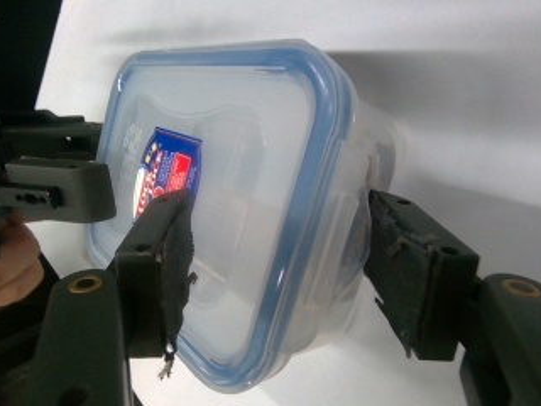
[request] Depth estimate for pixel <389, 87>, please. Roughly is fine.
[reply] approx. 0.13 m
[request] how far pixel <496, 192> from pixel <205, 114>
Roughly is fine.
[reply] approx. 0.08 m
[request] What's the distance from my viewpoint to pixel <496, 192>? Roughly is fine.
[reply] approx. 0.11 m
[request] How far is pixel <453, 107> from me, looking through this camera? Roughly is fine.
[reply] approx. 0.11 m
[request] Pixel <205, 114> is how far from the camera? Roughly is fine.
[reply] approx. 0.09 m
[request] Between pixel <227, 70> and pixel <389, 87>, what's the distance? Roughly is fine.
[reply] approx. 0.06 m
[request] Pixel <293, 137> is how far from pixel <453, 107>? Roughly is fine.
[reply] approx. 0.07 m
